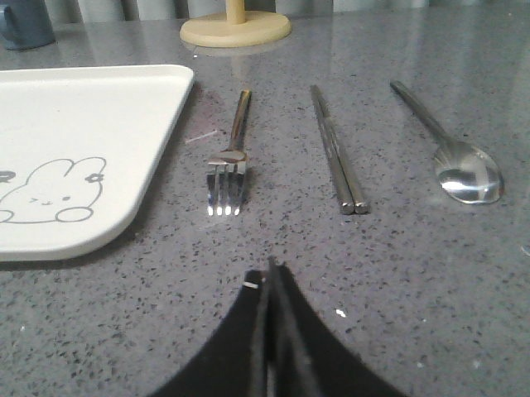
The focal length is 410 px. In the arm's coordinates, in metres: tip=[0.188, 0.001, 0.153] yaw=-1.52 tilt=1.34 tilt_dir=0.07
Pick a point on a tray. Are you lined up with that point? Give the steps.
Tray: at (85, 131)
Going straight down, the gripper lands at: (284, 392)
Gap right in the picture ≈ -0.145 m
Gap up in the picture ≈ 0.208 m
Picture right, in the arm's axes = (cos(yaw), sin(yaw)) = (cos(-1.52), sin(-1.52)) = (0.051, -0.999)
Picture up, in the arm's axes = (-sin(yaw), cos(yaw)) = (0.999, 0.051)
Move = gap right × picture right + gap up × picture up = -0.145 × (0.051, -0.999) + 0.208 × (0.999, 0.051) = (0.200, 0.155) m
Target = tip + move = (0.188, 0.001) + (0.200, 0.155) = (0.388, 0.156) m
Length of the move = √(0.200² + 0.155²) = 0.253 m
Lined up (within 0.02 m)? 0.253 ≥ 0.02, so no
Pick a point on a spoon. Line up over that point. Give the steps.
Spoon: at (468, 174)
Going straight down, the gripper lands at: (284, 392)
Gap right in the picture ≈ 0.114 m
Gap up in the picture ≈ 0.127 m
Picture right, in the arm's axes = (cos(yaw), sin(yaw)) = (cos(-1.52), sin(-1.52)) = (0.051, -0.999)
Picture up, in the arm's axes = (-sin(yaw), cos(yaw)) = (0.999, 0.051)
Move = gap right × picture right + gap up × picture up = 0.114 × (0.051, -0.999) + 0.127 × (0.999, 0.051) = (0.133, -0.107) m
Target = tip + move = (0.188, 0.001) + (0.133, -0.107) = (0.321, -0.106) m
Length of the move = √(0.133² + (-0.107)²) = 0.171 m
Lined up already (within 0.02 m)? 0.171 ≥ 0.02, so no
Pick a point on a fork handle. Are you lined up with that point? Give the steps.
Fork handle: at (238, 128)
Going straight down, the gripper lands at: (284, 392)
Gap right in the picture ≈ -0.026 m
Gap up in the picture ≈ 0.198 m
Picture right, in the arm's axes = (cos(yaw), sin(yaw)) = (cos(-1.52), sin(-1.52)) = (0.051, -0.999)
Picture up, in the arm's axes = (-sin(yaw), cos(yaw)) = (0.999, 0.051)
Move = gap right × picture right + gap up × picture up = -0.026 × (0.051, -0.999) + 0.198 × (0.999, 0.051) = (0.196, 0.036) m
Target = tip + move = (0.188, 0.001) + (0.196, 0.036) = (0.384, 0.037) m
Length of the move = √(0.196² + 0.036²) = 0.199 m
Lined up (within 0.02 m)? 0.199 ≥ 0.02, so no
